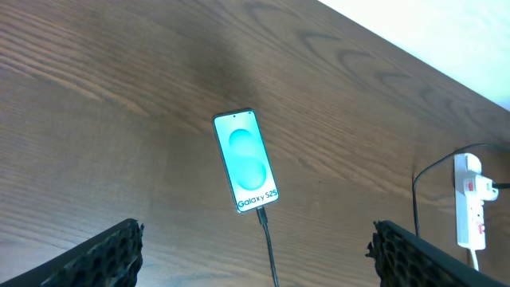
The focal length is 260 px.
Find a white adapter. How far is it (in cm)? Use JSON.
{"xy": [475, 190], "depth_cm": 52.9}
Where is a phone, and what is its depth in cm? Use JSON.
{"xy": [249, 171], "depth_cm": 38.6}
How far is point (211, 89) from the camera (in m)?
0.399
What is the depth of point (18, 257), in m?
0.274
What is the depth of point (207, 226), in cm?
35.5
